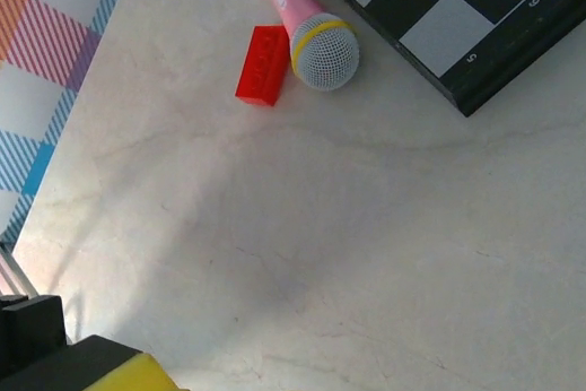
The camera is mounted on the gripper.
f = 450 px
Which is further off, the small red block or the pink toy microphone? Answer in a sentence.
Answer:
For the small red block versus the pink toy microphone, the deeper object is the small red block.
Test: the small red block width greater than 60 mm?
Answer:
no
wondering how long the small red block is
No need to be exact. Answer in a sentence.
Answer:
Along its longest axis, the small red block measures 67 mm.
